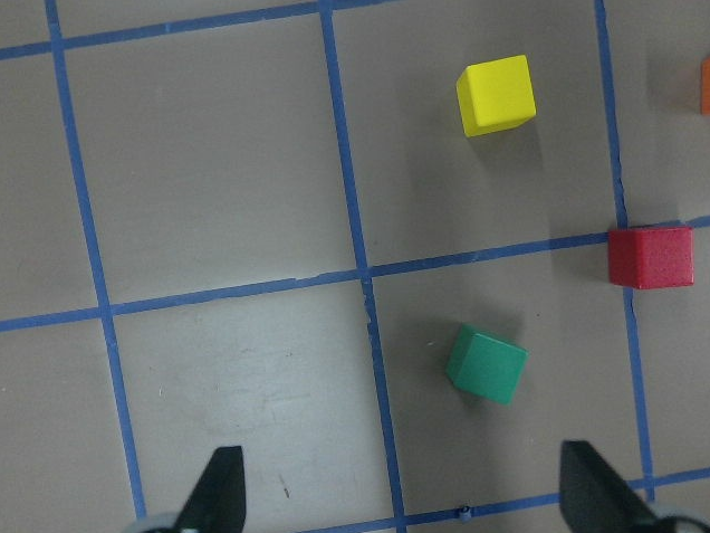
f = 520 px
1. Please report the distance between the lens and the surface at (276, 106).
Somewhere near 463 mm.
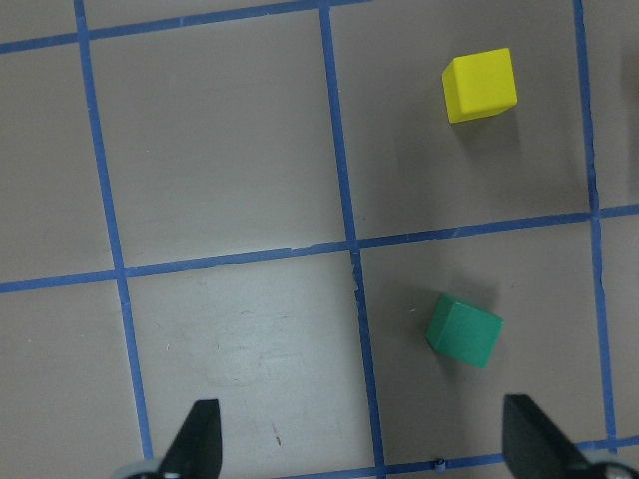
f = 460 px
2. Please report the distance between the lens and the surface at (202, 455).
Somewhere near 124 mm.
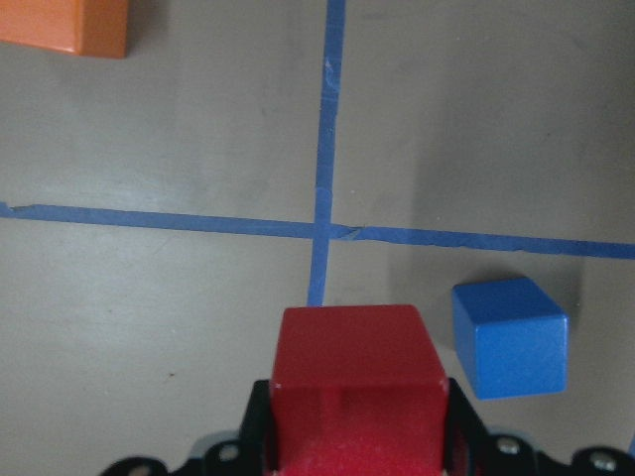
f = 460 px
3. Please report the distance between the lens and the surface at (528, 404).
Somewhere near 318 mm.
